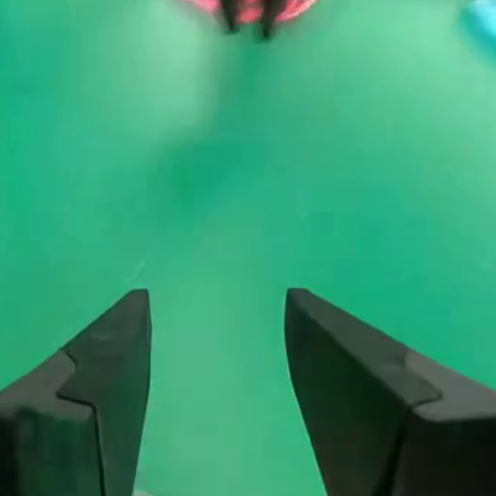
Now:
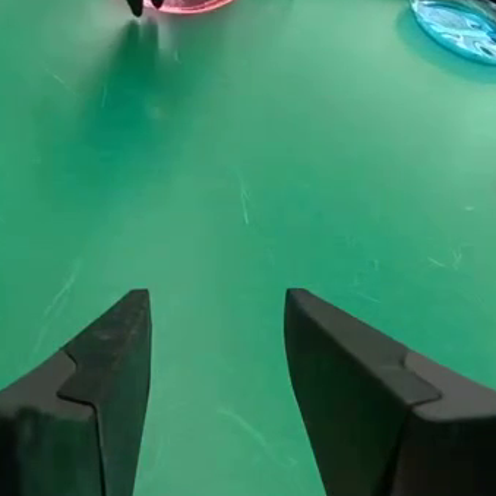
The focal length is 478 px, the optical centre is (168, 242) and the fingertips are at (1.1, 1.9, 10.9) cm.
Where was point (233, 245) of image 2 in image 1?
[280, 245]
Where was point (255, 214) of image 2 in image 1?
[305, 216]
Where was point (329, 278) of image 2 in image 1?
[371, 278]
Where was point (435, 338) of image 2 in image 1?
[468, 340]
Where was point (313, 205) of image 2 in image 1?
[364, 208]
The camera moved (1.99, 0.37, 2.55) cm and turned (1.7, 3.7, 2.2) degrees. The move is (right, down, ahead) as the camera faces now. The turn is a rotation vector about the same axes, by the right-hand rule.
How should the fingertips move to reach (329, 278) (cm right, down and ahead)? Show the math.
Same point in image 1: (371, 278)
Lens distortion: small
Corrected for the turn = (371, 278) rotated by (-1.7, -3.7, -2.2) degrees = (337, 284)
Shift in x = 337 - 329 = 8 px, too small to triangulate
Depth ≈ 30.1 cm
Right of the camera = (x - centre x) × depth / focal length = (329 - 168) × 30.1 / 478 = 10.1 cm
Down from the camera = (y - centre y) × depth / focal length = (278 - 242) × 30.1 / 478 = 2.3 cm
Offset = (right, down, depth) - fingertips = (10.1, 2.3, 30.1) - (1.1, 1.9, 10.9) = (9.0, 0.4, 19.2) cm
Between the fingers? no
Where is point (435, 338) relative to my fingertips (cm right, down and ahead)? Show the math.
Same point in image 1: (468, 340)
Lens distortion: small
Corrected for the turn = (468, 340) rotated by (-1.7, -3.7, -2.2) degrees = (432, 340)
Shift in x = 432 - 435 = -3 px, too small to triangulate
Depth ≈ 29.0 cm
Right of the camera ≈ 16.4 cm
Down from the camera ≈ 5.9 cm
Offset = (right, down, depth) - fingertips = (16.4, 5.9, 29.0) - (1.1, 1.9, 10.9) = (15.3, 4.0, 18.1) cm
Between the fingers? no
